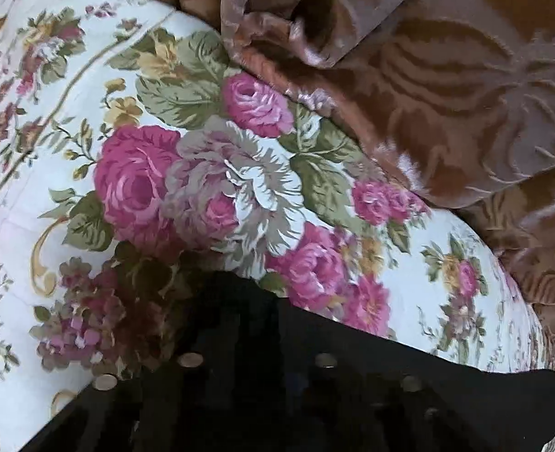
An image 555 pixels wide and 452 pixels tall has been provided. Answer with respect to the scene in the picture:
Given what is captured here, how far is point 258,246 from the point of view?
130 millimetres

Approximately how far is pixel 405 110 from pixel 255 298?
0.17 meters

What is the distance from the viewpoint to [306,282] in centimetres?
13.4

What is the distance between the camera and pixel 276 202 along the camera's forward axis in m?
0.14

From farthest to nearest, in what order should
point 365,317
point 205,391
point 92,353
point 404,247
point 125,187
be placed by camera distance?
point 404,247 > point 365,317 > point 125,187 > point 92,353 > point 205,391

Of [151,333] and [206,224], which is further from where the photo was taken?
[206,224]

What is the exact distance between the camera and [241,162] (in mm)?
138

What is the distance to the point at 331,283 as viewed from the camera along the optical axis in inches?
5.46

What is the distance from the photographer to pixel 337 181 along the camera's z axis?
0.16 m

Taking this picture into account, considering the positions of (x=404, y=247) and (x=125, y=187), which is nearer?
(x=125, y=187)

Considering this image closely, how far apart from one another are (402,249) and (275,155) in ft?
0.32

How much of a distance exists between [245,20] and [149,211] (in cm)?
13.4

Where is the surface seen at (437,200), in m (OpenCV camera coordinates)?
(0.133, -0.022, 0.206)

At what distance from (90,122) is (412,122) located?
20.5 cm

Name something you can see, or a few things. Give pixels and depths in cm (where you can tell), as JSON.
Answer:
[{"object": "quilt", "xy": [35, 149], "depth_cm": 9.7}, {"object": "black cloth", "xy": [423, 374]}, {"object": "brown patterned curtain", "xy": [469, 62], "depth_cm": 11.4}]

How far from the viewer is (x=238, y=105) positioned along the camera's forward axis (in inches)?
5.85

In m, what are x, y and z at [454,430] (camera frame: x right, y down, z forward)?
(0.046, 0.051, 0.046)

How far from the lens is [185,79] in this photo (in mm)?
137
